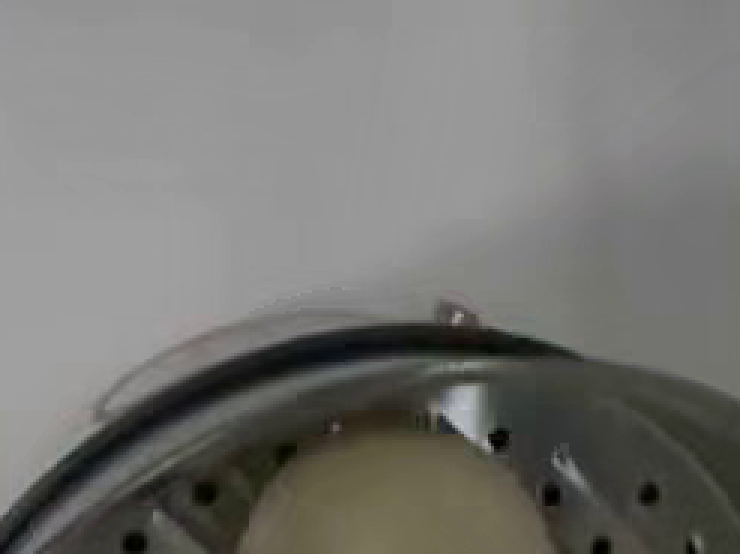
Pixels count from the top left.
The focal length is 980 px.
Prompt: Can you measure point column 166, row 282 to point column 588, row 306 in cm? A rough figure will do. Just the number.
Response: 19

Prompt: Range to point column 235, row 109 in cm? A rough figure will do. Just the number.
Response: 41

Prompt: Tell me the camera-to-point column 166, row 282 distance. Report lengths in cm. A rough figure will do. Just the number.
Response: 40

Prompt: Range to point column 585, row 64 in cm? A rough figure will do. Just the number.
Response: 45

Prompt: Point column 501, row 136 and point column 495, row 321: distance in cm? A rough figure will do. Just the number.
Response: 8

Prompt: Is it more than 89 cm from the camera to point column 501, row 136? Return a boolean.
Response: false

